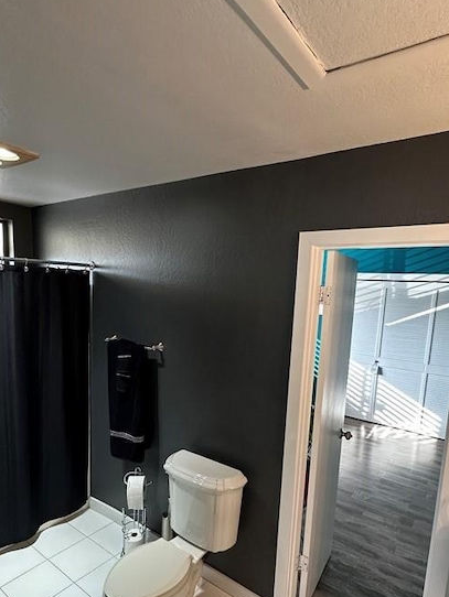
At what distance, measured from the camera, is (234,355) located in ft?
6.29

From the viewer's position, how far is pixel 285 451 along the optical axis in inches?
67.5

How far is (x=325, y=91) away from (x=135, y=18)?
1.89ft

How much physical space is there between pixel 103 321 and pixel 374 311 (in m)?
3.95

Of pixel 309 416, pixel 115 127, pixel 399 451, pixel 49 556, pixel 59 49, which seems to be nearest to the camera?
pixel 59 49

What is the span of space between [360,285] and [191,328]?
3.89m

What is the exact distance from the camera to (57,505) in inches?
94.5

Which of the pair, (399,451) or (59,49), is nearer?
(59,49)

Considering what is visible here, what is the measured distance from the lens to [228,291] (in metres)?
1.94

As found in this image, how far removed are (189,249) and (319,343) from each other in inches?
34.6

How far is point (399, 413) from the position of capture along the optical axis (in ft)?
15.8

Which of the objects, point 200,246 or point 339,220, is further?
point 200,246

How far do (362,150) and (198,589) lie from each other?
2436 millimetres

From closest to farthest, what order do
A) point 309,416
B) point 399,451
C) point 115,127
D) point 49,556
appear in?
point 115,127 → point 309,416 → point 49,556 → point 399,451

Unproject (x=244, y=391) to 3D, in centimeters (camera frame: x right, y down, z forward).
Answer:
(10, 51, 188)

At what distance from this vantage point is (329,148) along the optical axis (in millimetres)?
1614

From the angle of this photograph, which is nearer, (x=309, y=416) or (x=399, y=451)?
(x=309, y=416)

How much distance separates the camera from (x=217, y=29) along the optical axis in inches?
35.7

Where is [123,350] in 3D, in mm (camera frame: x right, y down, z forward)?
(-647, 349, 2247)

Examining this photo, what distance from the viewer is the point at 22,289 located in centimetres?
224

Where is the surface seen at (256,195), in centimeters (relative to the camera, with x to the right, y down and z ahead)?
(15, -49, 186)

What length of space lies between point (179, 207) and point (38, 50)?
1159mm

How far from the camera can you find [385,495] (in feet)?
10.3
